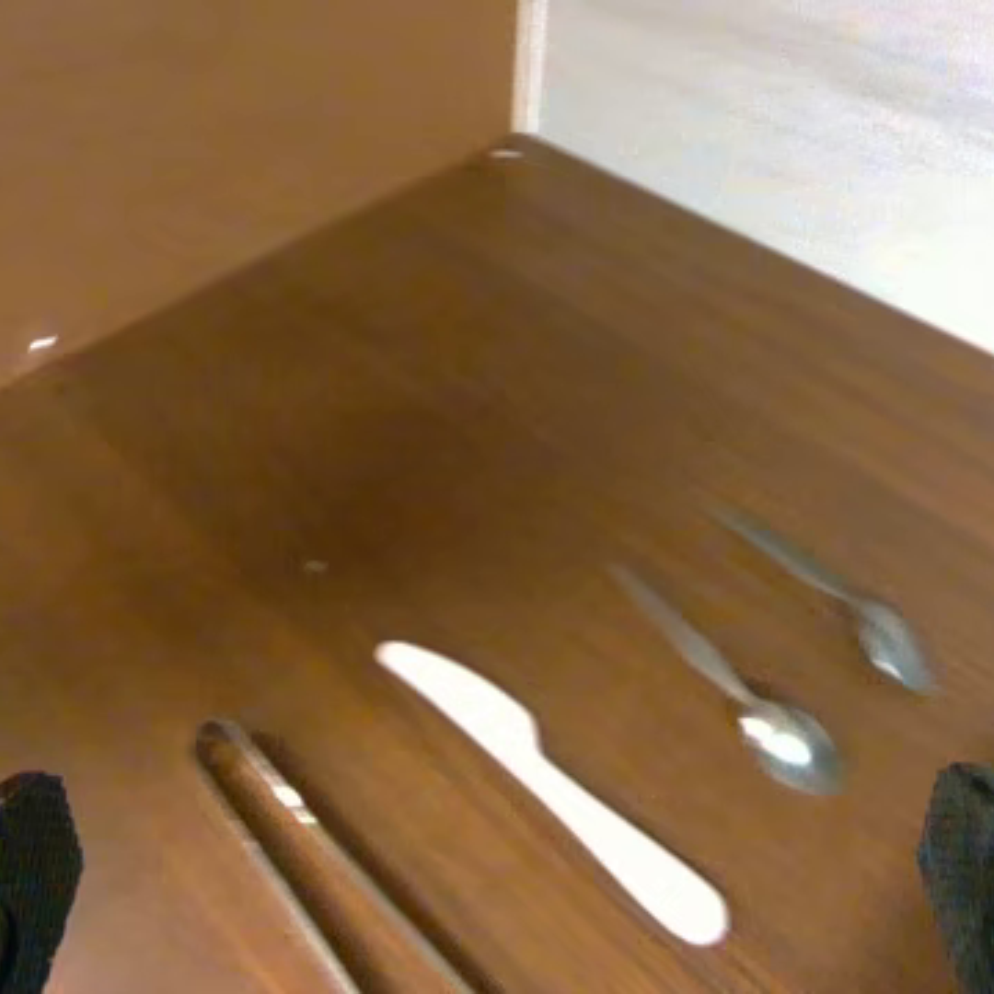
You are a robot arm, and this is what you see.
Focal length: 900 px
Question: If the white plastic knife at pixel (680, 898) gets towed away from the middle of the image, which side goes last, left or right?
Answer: left

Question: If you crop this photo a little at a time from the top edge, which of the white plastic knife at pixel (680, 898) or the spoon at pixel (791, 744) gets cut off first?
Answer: the spoon

